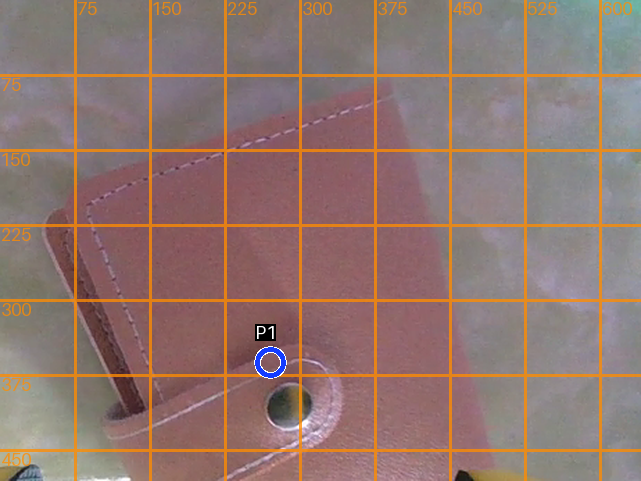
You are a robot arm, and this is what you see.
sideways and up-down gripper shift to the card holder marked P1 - 4 mm right / 9 mm up
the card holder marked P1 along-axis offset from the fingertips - 17 mm
